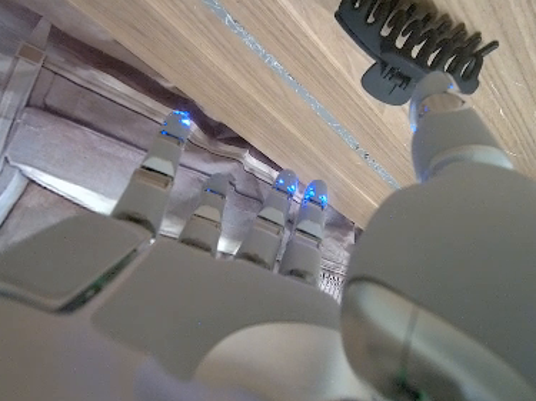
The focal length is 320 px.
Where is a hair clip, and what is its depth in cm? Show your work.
Pixel: (410, 44)
Endpoints: (337, 9), (474, 92)
Apparent size = √((474 - 337)² + (92 - 9)²) = 160 px
Physical size ≈ 10.8 cm
Distance from the camera = focal length · physical size / apparent size = 320 · 10.8 / 160 = 21.6 cm
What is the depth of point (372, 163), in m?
0.47
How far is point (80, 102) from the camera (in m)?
0.44
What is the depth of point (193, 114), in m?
0.57
